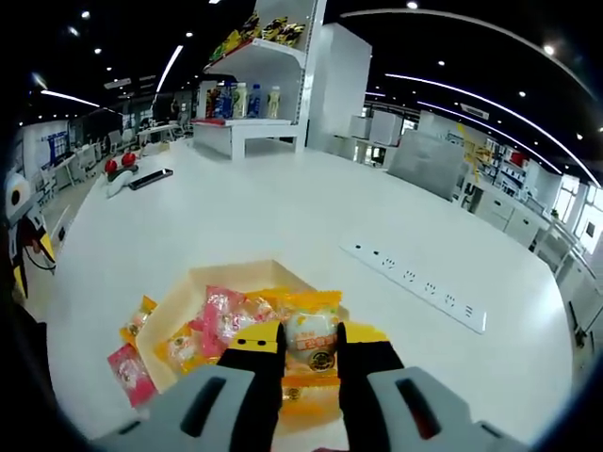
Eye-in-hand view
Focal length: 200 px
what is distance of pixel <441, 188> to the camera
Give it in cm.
99.5 centimeters
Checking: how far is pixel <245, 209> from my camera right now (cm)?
40.7 centimeters
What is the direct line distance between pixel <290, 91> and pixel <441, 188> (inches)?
39.7 inches
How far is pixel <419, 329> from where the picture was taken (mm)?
202 millimeters
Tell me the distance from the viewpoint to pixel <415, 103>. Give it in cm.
447.9 centimeters
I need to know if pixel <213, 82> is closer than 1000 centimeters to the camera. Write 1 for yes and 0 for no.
1
